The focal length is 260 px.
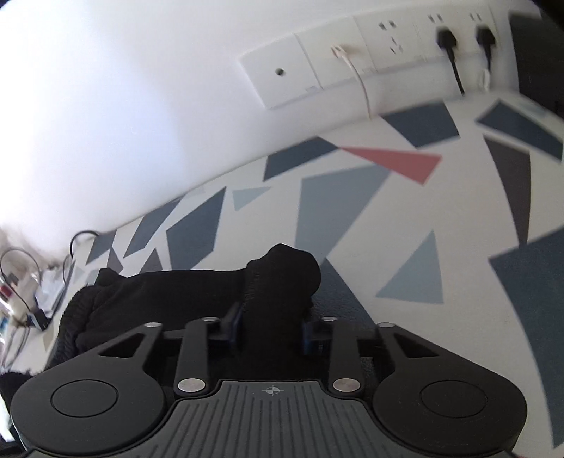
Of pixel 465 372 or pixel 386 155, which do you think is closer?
pixel 465 372

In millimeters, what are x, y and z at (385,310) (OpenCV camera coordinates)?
(74, 43, 148)

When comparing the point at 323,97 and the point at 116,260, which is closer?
the point at 323,97

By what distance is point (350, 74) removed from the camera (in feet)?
0.88

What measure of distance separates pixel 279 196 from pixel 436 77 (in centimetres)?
28.3

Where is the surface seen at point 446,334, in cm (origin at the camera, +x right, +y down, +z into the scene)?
(10.3, 5.4, 11.7)

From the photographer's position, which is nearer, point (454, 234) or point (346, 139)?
point (454, 234)

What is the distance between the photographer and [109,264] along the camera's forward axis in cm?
38.8

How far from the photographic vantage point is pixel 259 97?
0.30 meters

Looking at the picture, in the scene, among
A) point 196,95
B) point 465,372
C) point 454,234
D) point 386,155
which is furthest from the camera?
point 196,95

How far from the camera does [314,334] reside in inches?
3.58

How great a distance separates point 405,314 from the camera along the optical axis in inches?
5.46

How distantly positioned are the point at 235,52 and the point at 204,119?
0.10 meters

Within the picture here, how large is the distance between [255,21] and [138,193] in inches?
13.14

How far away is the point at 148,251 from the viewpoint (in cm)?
34.6

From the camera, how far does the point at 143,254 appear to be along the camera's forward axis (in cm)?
34.6

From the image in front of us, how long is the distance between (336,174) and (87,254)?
54.2cm

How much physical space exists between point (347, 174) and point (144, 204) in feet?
1.15

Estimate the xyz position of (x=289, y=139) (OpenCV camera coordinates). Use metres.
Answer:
(0.029, -0.142, 0.340)

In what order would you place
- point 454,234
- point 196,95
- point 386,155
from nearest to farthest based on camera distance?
point 454,234
point 386,155
point 196,95

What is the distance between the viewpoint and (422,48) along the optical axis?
0.22 meters

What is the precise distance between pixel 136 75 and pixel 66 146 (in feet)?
0.68

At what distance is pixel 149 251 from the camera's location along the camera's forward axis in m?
0.34
